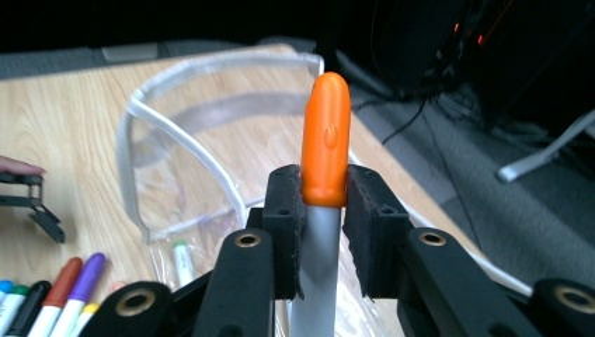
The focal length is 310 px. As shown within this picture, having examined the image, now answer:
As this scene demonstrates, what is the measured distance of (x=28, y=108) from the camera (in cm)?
41.8

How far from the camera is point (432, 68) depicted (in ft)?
5.63

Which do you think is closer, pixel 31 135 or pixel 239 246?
pixel 239 246

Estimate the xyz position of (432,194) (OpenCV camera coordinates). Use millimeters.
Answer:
(615, 117, 1377)

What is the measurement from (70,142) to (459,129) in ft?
5.94

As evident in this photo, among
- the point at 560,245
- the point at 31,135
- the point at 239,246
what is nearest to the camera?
the point at 239,246

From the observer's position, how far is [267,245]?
0.07m

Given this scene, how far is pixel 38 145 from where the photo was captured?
385mm

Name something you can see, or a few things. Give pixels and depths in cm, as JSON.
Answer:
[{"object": "cap", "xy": [324, 143], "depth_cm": 10.7}]

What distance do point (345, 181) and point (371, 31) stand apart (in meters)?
1.70

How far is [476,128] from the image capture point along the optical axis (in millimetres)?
1761

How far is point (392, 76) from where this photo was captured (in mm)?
1680

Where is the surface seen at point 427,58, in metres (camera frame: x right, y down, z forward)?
(0.674, -0.570, 1.571)

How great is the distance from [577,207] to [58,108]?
2051 millimetres

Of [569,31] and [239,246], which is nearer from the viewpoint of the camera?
[239,246]

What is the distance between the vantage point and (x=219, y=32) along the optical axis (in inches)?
61.44

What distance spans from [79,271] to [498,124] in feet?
6.86

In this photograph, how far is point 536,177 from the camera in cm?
158.7
